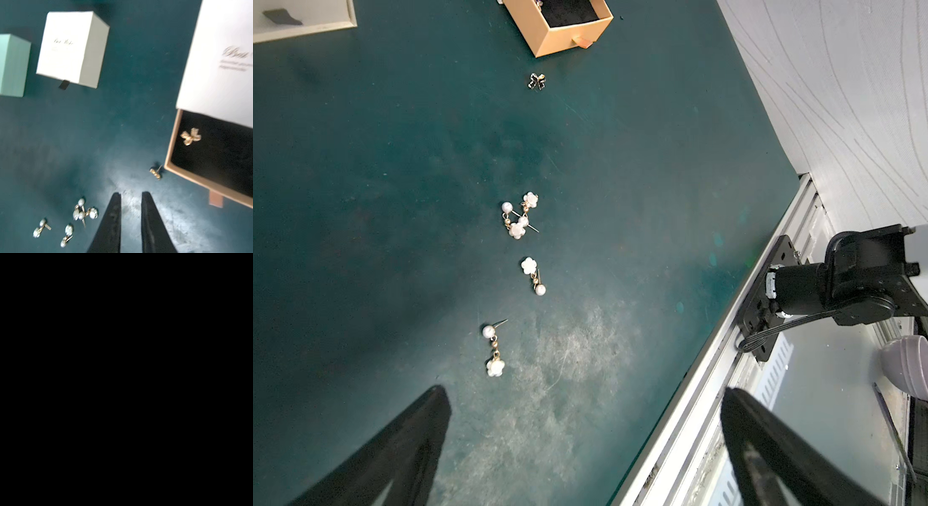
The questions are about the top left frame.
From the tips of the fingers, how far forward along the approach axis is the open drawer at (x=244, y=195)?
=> Approximately 0.031 m.
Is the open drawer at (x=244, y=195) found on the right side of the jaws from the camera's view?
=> yes
